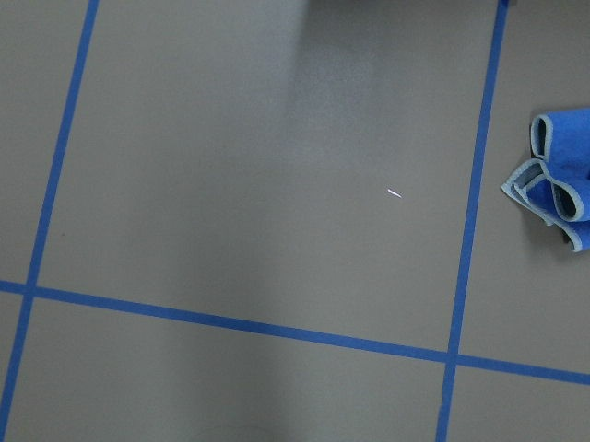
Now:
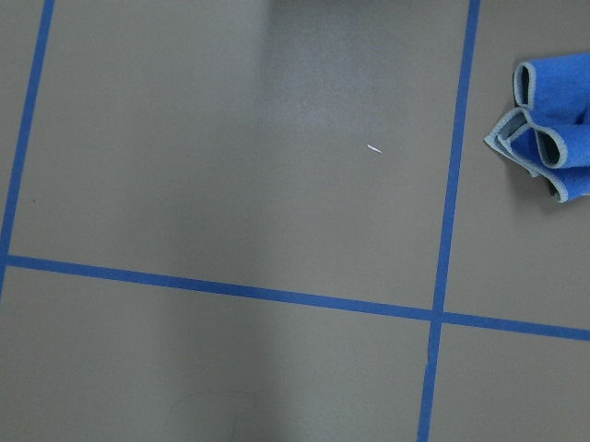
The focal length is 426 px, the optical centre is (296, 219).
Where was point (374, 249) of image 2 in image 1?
[392, 290]
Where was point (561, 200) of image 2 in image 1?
[575, 249]
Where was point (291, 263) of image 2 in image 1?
[311, 302]
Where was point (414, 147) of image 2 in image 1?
[433, 193]
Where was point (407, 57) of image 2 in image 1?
[428, 105]
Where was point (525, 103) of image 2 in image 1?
[542, 154]
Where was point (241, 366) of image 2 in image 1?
[260, 402]
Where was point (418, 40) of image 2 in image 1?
[438, 90]
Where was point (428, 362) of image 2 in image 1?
[442, 403]
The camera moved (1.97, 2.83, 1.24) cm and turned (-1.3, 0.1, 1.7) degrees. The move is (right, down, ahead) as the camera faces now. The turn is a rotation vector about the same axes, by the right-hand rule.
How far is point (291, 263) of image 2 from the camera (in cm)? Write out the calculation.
Same point in image 1: (311, 302)
Lens distortion: small
Without the rotation = (311, 302) rotated by (1.3, -0.1, -1.7) degrees = (312, 292)
Disparity in y = 292 - 263 = 29 px
Pixels from centre = 292 - 219 = 73 px
Depth = (focal length · move down - pixels from centre · move ahead) / disparity = (426 · 2.83 - 73 · 1.24) / 29 = (1205.58 - 90.52) / 29 = 1115.06 / 29 = 38.5 cm
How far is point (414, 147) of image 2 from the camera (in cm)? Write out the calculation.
Same point in image 1: (433, 193)
Lens distortion: small
Without the rotation = (433, 193) rotated by (1.3, -0.1, -1.7) degrees = (431, 179)
Disparity in y = 179 - 147 = 32 px
Pixels from centre = 179 - 219 = -40 px
Depth = (focal length · move down - pixels from centre · move ahead) / disparity = (426 · 2.83 - (-40) · 1.24) / 32 = (1205.58 - (-49.6)) / 32 = 1255.18 / 32 = 39.2 cm
